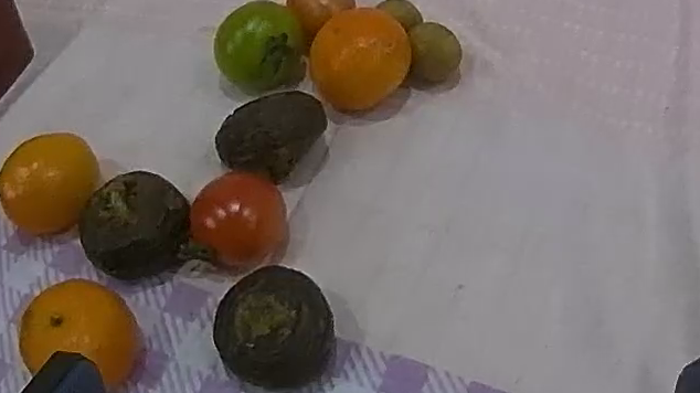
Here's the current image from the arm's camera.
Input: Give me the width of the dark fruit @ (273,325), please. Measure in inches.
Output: It measures about 1.4 in.
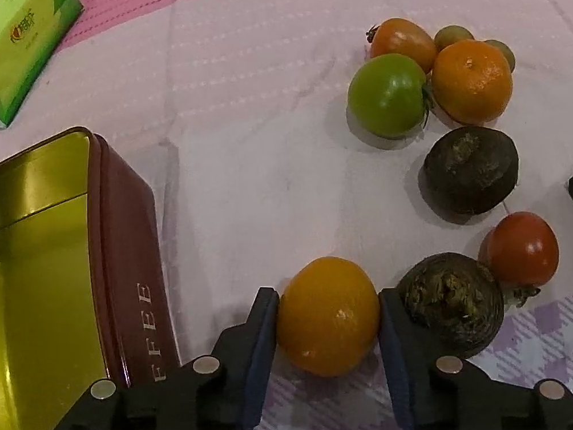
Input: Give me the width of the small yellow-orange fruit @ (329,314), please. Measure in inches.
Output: It measures about 1.2 in.
